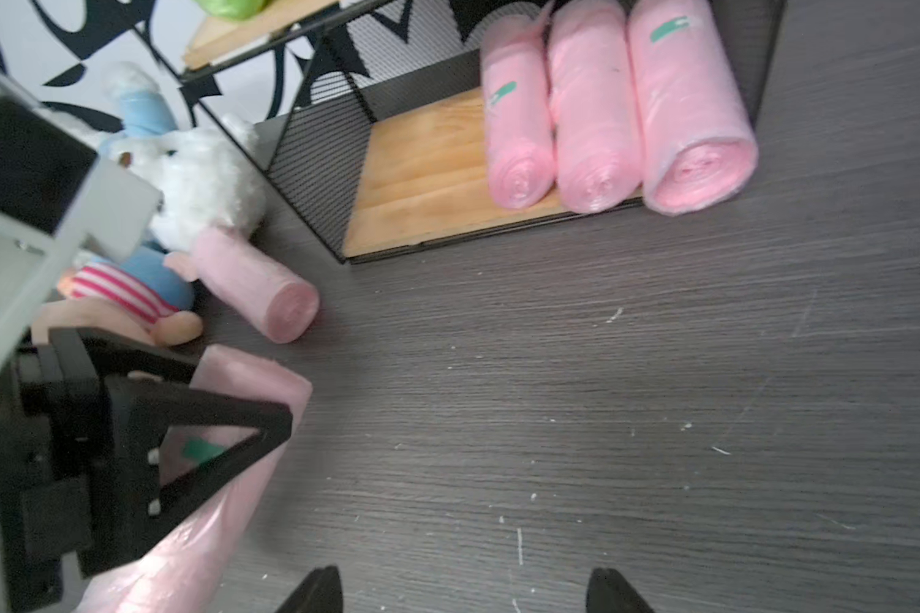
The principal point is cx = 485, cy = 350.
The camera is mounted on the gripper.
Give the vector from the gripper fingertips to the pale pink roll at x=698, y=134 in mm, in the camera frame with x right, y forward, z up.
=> (114, 112, 154)
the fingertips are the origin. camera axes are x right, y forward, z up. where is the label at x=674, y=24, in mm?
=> (118, 145, 229)
